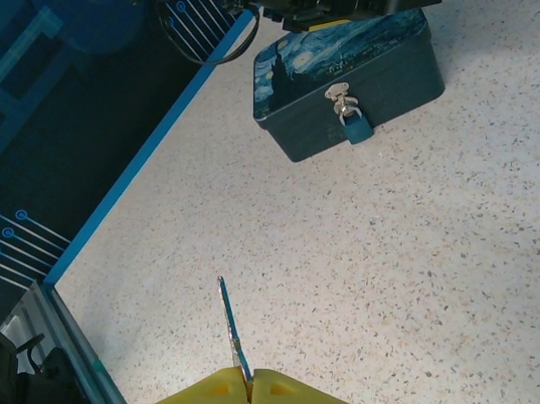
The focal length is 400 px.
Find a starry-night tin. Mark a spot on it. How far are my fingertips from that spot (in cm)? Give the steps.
Where the fingertips would meet: at (250, 391), depth ≈ 9.3 cm
Starry-night tin: at (345, 71), depth ≈ 35.4 cm
Forward = object depth − fingertip depth = 35.4 − 9.3 = 26.1 cm
Right of the fingertips ≈ 8.9 cm
Down from the fingertips ≈ -19.1 cm
Total distance = √(forward² + right² + down²) = √(26.1² + 8.9² + (-19.1)²) = 33.5 cm
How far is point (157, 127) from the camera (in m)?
0.749
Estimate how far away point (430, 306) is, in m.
0.283
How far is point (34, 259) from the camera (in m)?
0.698
